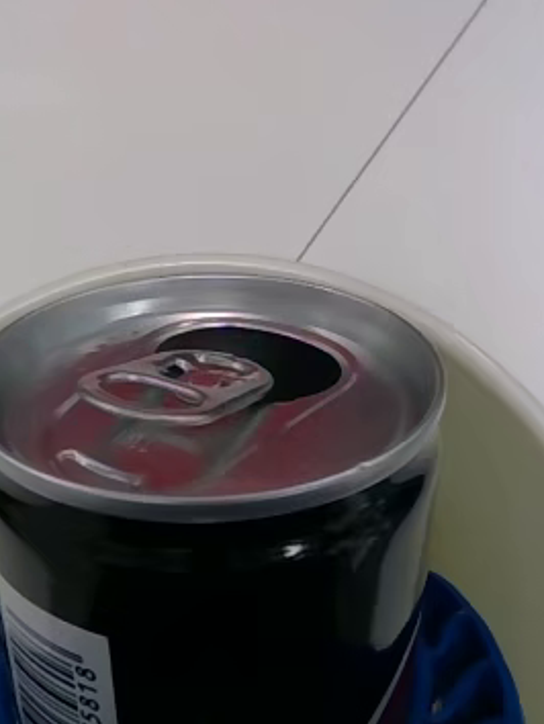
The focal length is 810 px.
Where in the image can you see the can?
(205,536)

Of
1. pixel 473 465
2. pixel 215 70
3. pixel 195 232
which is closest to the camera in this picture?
pixel 473 465

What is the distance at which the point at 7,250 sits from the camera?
47.4 centimetres

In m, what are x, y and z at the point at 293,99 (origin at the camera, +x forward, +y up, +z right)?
(0.514, 0.171, 0.014)

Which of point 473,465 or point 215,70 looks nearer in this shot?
point 473,465

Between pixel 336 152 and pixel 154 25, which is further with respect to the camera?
pixel 154 25

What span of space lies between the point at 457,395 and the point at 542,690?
78 millimetres

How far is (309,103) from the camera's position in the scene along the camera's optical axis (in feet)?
1.68

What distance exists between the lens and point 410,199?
1.592ft

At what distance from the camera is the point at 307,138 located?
1.649ft

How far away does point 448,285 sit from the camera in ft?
1.52

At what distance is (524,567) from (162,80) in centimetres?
40.9

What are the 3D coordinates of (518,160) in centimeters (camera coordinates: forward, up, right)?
(49.3, 12.3, 15.0)

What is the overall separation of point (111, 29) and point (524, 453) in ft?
1.48

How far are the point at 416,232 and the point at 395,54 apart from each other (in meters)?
0.14

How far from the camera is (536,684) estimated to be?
0.22m

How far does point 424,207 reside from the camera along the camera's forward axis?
1.586 feet

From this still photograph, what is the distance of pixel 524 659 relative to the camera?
0.734 ft
